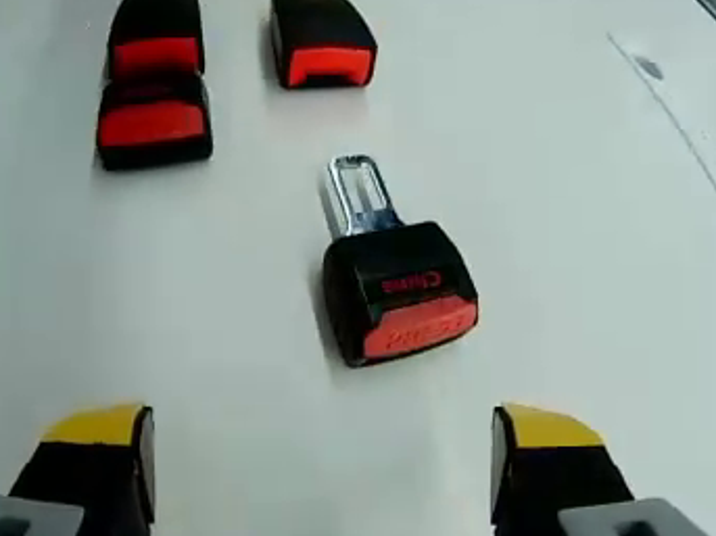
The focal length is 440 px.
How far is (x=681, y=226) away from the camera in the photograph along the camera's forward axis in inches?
10.32

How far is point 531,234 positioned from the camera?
0.21 meters

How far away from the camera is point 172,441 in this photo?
133mm

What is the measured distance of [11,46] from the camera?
0.19 meters

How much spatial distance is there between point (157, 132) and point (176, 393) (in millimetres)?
105

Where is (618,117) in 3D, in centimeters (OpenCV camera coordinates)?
(21.8, -11.6, 30.3)

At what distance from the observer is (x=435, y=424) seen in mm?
160

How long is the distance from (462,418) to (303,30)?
0.638ft

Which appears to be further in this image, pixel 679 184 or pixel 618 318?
pixel 679 184

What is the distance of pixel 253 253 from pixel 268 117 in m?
0.08

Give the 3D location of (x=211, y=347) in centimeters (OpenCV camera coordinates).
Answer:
(-5.2, 2.9, 15.2)

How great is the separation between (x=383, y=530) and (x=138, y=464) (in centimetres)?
9.7

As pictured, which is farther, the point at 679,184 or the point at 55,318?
the point at 679,184

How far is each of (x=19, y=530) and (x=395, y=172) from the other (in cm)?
20.1

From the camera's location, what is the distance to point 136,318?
0.15 m

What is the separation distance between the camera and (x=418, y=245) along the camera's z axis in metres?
0.17

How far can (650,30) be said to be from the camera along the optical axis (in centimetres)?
42.4

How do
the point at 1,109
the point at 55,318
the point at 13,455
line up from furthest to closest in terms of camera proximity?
the point at 1,109
the point at 55,318
the point at 13,455

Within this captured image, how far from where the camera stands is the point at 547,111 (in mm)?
273

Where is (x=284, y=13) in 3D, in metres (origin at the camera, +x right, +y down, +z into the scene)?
(-0.036, -0.136, 0.206)

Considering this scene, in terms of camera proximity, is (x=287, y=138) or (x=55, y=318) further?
(x=287, y=138)

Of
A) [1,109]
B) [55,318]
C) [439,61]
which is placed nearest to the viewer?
[55,318]

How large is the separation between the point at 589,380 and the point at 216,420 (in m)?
0.16
